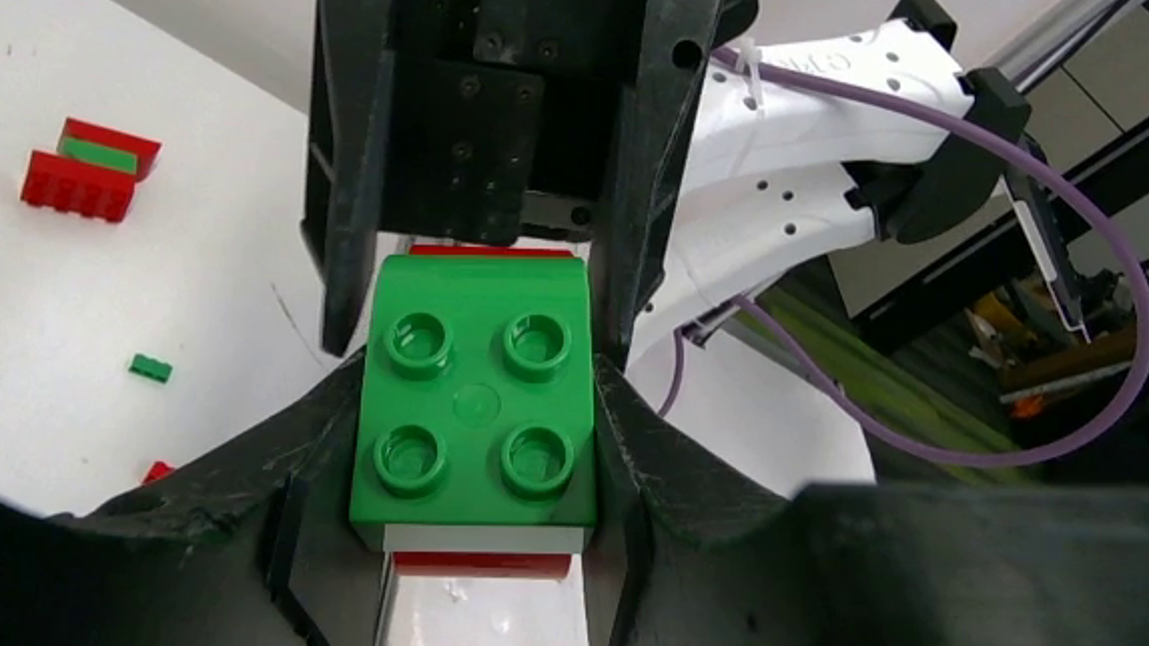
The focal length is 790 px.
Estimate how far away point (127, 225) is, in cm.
55.6
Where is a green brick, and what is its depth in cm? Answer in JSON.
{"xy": [73, 149], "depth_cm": 53.2}
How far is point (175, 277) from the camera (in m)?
0.553
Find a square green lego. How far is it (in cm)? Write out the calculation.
Location: (474, 432)
Opposite edges: (473, 257), (473, 524)
Size in pixels = 524 − 257 = 267 px
Actual size ≈ 3.9 cm
Depth = focal length × actual size / size in pixels = 790 × 3.9 / 267 = 11.5 cm
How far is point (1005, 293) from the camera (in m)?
4.518
